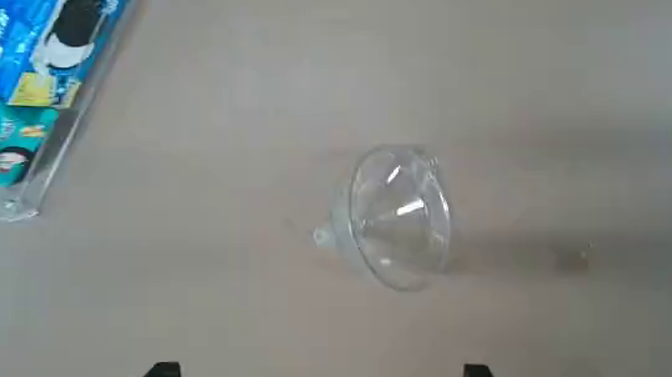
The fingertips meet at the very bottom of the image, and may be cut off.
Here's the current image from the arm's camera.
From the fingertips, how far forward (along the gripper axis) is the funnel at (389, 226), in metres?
0.27 metres
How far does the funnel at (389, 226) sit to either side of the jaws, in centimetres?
right: 4 centimetres
